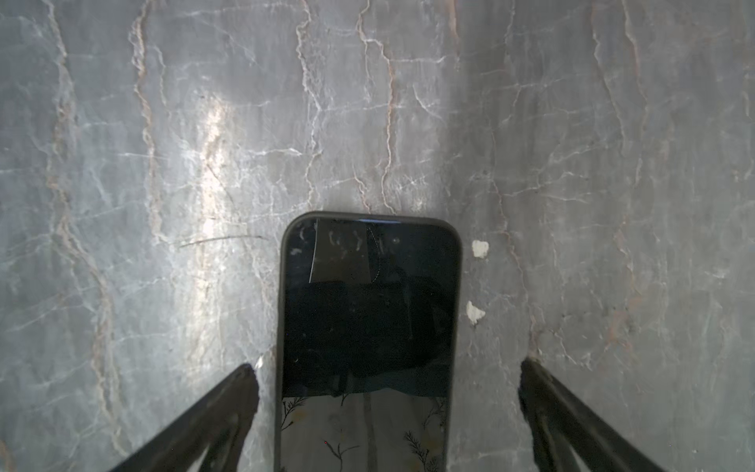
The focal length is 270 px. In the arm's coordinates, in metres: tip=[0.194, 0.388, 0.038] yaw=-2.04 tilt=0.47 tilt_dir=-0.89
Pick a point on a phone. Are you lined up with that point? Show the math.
Phone: at (368, 297)
Going straight down, the gripper lands at: (372, 345)
Error right in the picture ≈ -0.001 m
Error up in the picture ≈ 0.021 m
Picture right, in the arm's axes = (cos(yaw), sin(yaw)) = (cos(-2.04), sin(-2.04)) = (-0.452, -0.892)
Picture up, in the arm's axes = (-sin(yaw), cos(yaw)) = (0.892, -0.452)
Move = error right × picture right + error up × picture up = -0.001 × (-0.452, -0.892) + 0.021 × (0.892, -0.452) = (0.019, -0.009) m
New position = tip + move = (0.194, 0.388) + (0.019, -0.009) = (0.213, 0.379) m
Length of the move = √(0.019² + (-0.009)²) = 0.021 m
Lined up (within 0.02 m)? 0.021 ≥ 0.02, so no
